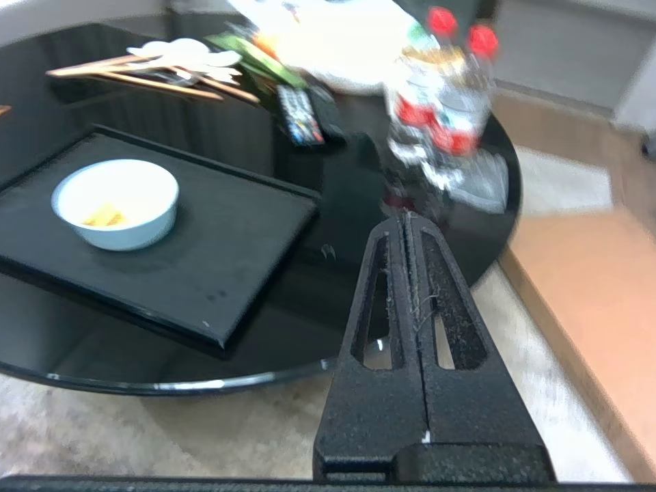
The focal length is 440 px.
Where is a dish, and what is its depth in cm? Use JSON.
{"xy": [115, 203], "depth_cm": 51.3}
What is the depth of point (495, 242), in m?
0.590
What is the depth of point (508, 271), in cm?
116.8
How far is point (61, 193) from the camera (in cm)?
48.5
